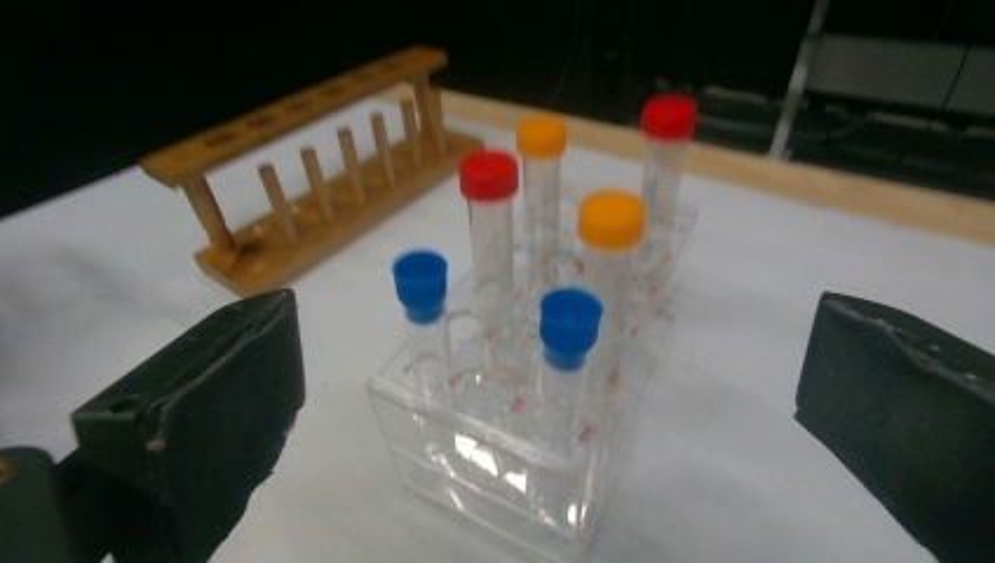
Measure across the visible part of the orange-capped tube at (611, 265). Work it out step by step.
Physical size ≈ 6.6 cm
Edge pixels: (611, 188), (611, 383)
Size in the image = 383 - 188 = 195 px
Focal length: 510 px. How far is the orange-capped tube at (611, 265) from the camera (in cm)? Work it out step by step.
Depth = focal length · physical size / size in the image = 510 · 6.6 / 195 = 17.3 cm
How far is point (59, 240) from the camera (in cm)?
39.8
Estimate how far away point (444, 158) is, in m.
0.427
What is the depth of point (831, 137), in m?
1.730
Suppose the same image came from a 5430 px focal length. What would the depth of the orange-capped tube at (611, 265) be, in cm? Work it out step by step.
Depth = focal length · physical size / size in the image = 5430 · 6.6 / 195 = 183.8 cm
